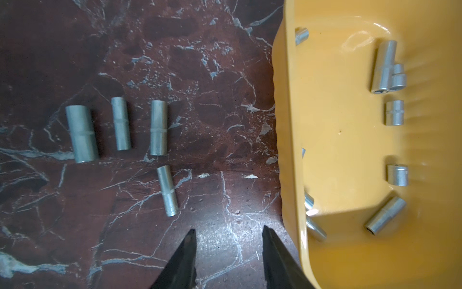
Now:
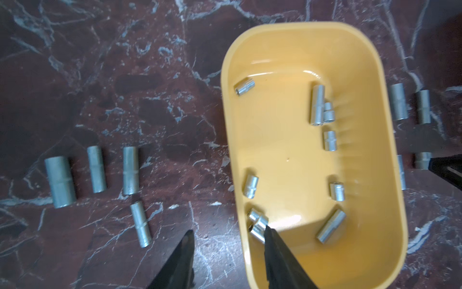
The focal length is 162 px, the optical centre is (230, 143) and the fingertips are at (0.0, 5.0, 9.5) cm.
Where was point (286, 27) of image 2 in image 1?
out of view
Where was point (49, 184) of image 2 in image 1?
[70, 137]
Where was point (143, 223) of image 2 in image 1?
[170, 190]
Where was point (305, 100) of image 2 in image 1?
[367, 61]
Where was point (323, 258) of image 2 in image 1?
[372, 252]
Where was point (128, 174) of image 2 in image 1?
[156, 132]
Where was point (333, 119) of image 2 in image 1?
[404, 84]
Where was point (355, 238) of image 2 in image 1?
[415, 231]
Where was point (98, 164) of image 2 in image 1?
[122, 118]
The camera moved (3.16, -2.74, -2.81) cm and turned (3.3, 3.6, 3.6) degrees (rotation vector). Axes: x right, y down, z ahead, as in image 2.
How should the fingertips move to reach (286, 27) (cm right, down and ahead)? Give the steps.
In image 1: out of view, so can't triangulate
Depth by eye ≈ 14.8 cm
Right of the camera ≈ 5.1 cm
Down from the camera ≈ -10.0 cm
From the fingertips = (right, down, depth) − fingertips = (5.1, -10.0, 14.8) − (0.0, 5.0, 9.5) = (5.1, -15.0, 5.3) cm
Is that point where the fingertips would close? no
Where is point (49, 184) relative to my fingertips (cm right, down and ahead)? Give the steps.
In image 1: (70, 137)
Lens distortion: small, but non-square pixels can throw off triangulation
Depth by eye ≈ 17.5 cm
Right of the camera ≈ -19.7 cm
Down from the camera ≈ 4.2 cm
From the fingertips = (right, down, depth) − fingertips = (-19.7, 4.2, 17.5) − (0.0, 5.0, 9.5) = (-19.7, -0.8, 8.0) cm
Is that point where the fingertips would close? no
